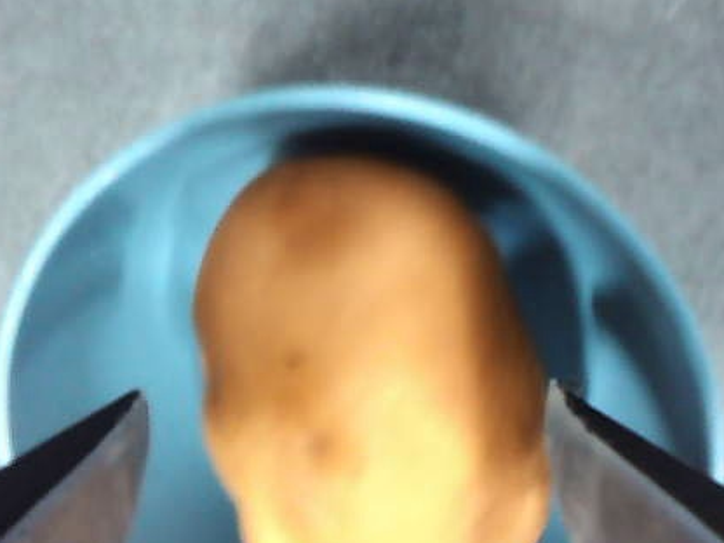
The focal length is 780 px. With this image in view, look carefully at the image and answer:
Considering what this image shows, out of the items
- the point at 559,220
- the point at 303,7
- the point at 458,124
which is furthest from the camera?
the point at 303,7

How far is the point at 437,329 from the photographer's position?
0.128 meters

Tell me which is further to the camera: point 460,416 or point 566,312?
point 566,312

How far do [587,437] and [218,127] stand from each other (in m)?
0.079

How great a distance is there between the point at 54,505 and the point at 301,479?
0.160 ft

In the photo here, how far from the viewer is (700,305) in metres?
0.173

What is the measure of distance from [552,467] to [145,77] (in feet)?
0.407

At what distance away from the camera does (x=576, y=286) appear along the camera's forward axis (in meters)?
0.154

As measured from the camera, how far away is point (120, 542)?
11.8 centimetres

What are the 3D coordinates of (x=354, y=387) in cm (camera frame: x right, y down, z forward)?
(-0.1, 1.9, 12.9)

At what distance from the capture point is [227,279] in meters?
0.144

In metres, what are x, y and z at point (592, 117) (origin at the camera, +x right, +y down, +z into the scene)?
(0.049, -0.033, 0.167)

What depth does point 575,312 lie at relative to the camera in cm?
15.8

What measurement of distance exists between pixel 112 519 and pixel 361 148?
78mm

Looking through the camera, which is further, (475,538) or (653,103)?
(653,103)

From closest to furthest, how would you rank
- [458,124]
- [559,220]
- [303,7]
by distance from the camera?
[458,124], [559,220], [303,7]

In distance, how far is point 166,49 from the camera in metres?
0.179

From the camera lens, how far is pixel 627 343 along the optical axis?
5.80 inches

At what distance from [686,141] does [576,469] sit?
8.1 cm

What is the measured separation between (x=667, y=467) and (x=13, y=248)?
0.533 ft

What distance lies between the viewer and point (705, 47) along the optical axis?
160 millimetres

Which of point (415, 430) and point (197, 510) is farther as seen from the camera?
point (197, 510)

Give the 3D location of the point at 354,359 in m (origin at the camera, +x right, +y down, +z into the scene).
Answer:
(-0.001, 0.014, 0.129)
